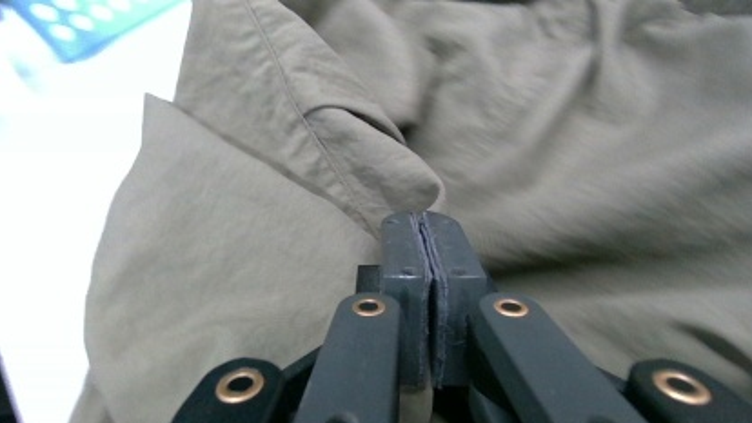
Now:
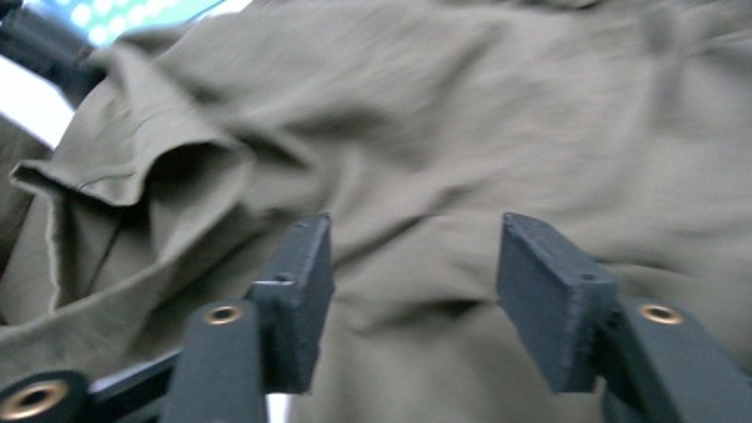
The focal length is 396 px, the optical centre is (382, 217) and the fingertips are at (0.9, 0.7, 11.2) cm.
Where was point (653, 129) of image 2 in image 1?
[569, 113]
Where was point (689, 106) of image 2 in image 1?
[603, 92]
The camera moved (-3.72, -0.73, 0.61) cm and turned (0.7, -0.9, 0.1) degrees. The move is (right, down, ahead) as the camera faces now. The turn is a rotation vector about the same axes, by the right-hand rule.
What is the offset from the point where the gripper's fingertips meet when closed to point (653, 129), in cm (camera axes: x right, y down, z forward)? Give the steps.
Same point in image 1: (569, 113)
Lens distortion: small
Corrected for the turn = (569, 113) rotated by (-0.7, 0.9, -0.1) degrees = (576, 117)
Shift in x = 576 − 653 = -77 px
Pixels from centre = 576 − 382 = 194 px
Depth = (focal length × move right − pixels from centre × move ahead) ÷ shift = (396 × (-3.72) − 194 × 0.61) ÷ (-77) = (-1473.12 − 118.34) ÷ (-77) = -1591.46 ÷ (-77) = 20.7 cm
Right of the camera = (x − centre x) × depth ÷ focal length = (653 − 382) × 20.7 ÷ 396 = 14.2 cm
Down from the camera = (y − centre y) × depth ÷ focal length = (129 − 217) × 20.7 ÷ 396 = -4.6 cm
Offset = (right, down, depth) − fingertips = (14.2, -4.6, 20.7) − (0.9, 0.7, 11.2) = (13.3, -5.3, 9.5) cm
Between the fingers? no
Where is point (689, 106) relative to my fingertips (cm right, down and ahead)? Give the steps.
Same point in image 1: (603, 92)
Lens distortion: small
Corrected for the turn = (603, 92) rotated by (-0.7, 0.9, -0.1) degrees = (610, 96)
Shift in x = 610 − 689 = -79 px
Pixels from centre = 610 − 382 = 228 px
Depth = (focal length × move right − pixels from centre × move ahead) ÷ shift = (396 × (-3.72) − 228 × 0.61) ÷ (-79) = (-1473.12 − 139.08) ÷ (-79) = -1612.2 ÷ (-79) = 20.4 cm
Right of the camera ≈ 16.0 cm
Down from the camera ≈ -5.8 cm
Offset = (right, down, depth) − fingertips = (16.0, -5.8, 20.4) − (0.9, 0.7, 11.2) = (15.1, -6.5, 9.2) cm
Between the fingers? no
